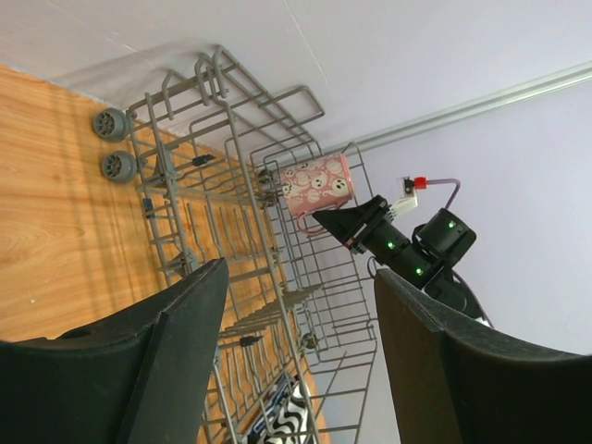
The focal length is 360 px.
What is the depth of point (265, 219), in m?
0.706
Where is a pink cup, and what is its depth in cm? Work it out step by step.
Pixel: (317, 184)
Endpoints: (288, 204), (352, 184)
Span in pixels = √((352 - 288)² + (204 - 184)²) = 67 px
Actual span ≈ 11.3 cm
Depth = focal length · actual span / span in pixels = 360 · 11.3 / 67 = 60.7 cm
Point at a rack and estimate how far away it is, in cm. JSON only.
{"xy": [276, 337], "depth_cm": 66.9}
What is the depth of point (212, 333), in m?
0.126
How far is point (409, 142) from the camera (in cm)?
83.3
